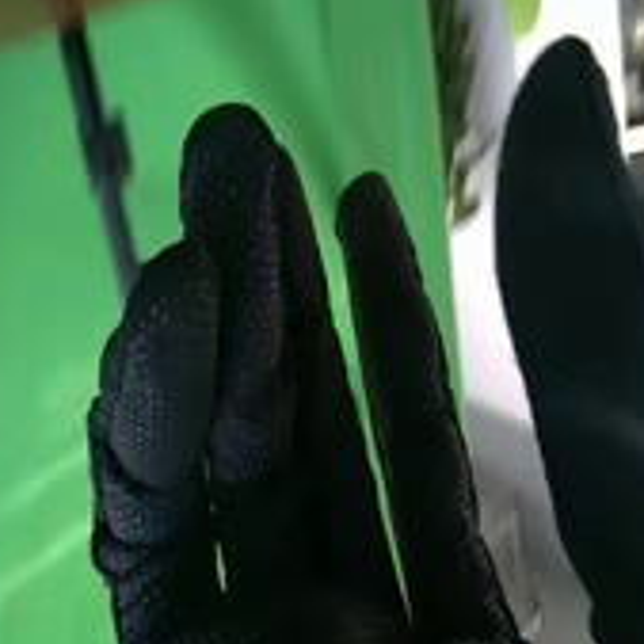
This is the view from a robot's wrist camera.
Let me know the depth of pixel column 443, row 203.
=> Maybe 1.418 m.
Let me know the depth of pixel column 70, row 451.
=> Maybe 1.174 m.
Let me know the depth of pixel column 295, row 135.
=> Maybe 1.238 m.
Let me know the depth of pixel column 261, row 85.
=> Maybe 1.197 m.
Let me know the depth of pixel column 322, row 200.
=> Maybe 1.286 m.
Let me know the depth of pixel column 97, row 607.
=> Maybe 1.224 m.
